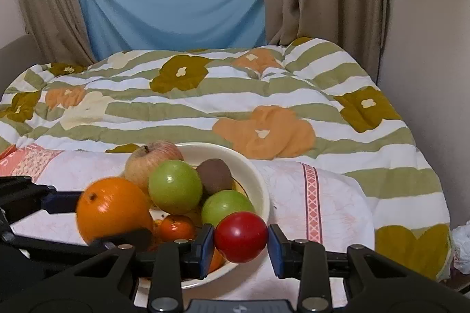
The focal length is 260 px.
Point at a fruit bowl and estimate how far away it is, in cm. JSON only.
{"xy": [247, 177], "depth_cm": 30.0}
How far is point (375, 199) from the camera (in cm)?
48.5
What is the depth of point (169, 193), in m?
0.23
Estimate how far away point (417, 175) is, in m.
0.48
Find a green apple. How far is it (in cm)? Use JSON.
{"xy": [175, 186], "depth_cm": 23.1}
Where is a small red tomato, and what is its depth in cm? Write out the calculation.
Pixel: (241, 234)
Edge pixels: (222, 255), (260, 217)
Apparent size = sqrt((260 - 222)**2 + (255 - 217)**2) = 54 px
Actual size ~ 2.9 cm
Depth = focal length * actual size / apparent size = 260 * 2.9 / 54 = 14.0 cm
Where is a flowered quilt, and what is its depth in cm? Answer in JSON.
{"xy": [300, 101], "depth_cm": 73.4}
